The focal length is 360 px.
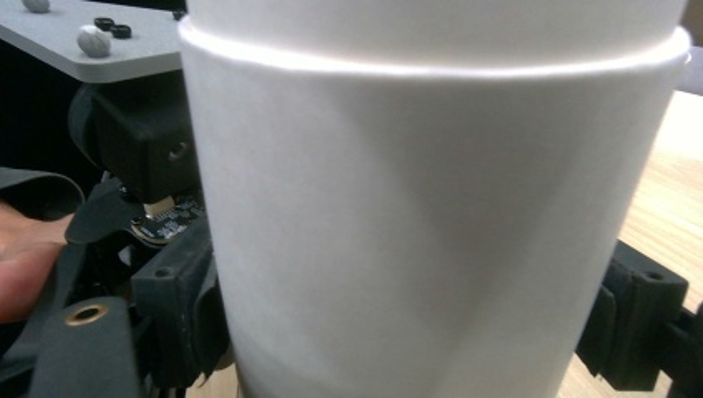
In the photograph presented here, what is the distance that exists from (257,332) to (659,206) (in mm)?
344

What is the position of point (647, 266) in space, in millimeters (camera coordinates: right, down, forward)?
(58, 13, 70)

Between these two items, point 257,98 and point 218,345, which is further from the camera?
point 218,345

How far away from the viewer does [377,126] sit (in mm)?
41

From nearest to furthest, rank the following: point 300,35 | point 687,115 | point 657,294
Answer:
point 300,35
point 657,294
point 687,115

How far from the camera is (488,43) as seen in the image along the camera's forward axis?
3.7 cm

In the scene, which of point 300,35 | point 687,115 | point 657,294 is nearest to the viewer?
point 300,35

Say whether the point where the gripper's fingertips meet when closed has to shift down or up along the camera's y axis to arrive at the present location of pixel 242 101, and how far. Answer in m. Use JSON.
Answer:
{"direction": "up", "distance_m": 0.019}

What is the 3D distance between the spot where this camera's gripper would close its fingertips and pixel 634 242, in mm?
244

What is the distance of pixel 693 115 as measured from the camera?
39.9 cm

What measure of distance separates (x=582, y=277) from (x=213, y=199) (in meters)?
0.061

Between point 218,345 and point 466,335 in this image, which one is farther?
point 218,345

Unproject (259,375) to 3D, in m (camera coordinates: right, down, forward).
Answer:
(-0.017, 0.033, 0.067)

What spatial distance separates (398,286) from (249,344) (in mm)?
34

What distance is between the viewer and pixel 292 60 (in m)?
0.041

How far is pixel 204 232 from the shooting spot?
0.080 m

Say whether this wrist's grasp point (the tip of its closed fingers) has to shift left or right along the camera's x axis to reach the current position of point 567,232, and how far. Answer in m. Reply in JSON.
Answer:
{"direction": "right", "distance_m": 0.021}

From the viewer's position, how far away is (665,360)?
0.066m

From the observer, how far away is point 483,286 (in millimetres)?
50

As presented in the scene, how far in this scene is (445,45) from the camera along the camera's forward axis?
37 mm

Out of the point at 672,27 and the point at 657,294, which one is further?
the point at 657,294

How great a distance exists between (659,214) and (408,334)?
0.322 metres

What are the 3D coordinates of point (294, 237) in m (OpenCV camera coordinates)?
(-0.008, 0.005, 0.050)

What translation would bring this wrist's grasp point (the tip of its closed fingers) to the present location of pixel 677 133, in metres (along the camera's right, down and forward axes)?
(0.331, -0.075, 0.260)

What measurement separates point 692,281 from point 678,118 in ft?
0.883

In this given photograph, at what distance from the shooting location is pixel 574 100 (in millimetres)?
40

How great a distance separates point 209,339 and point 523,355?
59 mm
